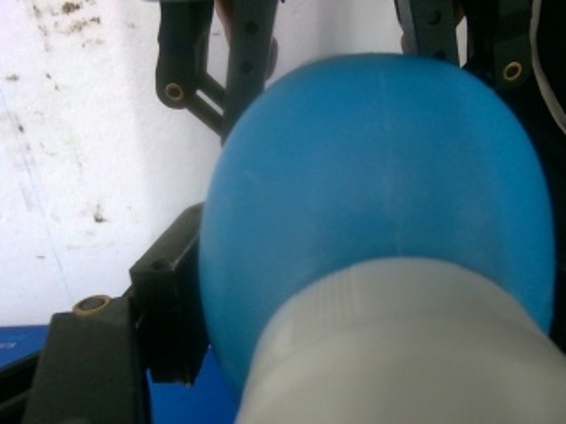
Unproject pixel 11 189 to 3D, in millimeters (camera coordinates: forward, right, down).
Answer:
(283, -189, -15)

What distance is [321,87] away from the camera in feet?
0.280

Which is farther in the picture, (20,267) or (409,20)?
(20,267)

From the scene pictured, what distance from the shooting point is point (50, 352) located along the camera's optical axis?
0.074 m

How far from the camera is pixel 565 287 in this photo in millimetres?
87

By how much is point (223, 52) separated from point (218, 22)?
0.056 feet

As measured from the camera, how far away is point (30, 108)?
10.36 inches

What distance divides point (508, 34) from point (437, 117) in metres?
0.029

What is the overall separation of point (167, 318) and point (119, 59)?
21.1 cm

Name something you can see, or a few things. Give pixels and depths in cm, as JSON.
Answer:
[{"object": "blue bottle", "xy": [379, 177], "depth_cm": 7.8}]

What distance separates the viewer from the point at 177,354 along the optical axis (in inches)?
3.77

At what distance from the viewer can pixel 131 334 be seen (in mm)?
79

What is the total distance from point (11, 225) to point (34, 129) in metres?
0.075

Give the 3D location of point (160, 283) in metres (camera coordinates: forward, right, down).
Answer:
(0.091, -0.028, 0.017)

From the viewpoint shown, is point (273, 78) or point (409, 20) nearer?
point (409, 20)

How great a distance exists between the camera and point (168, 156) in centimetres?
26.5

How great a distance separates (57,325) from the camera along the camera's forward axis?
0.082 meters
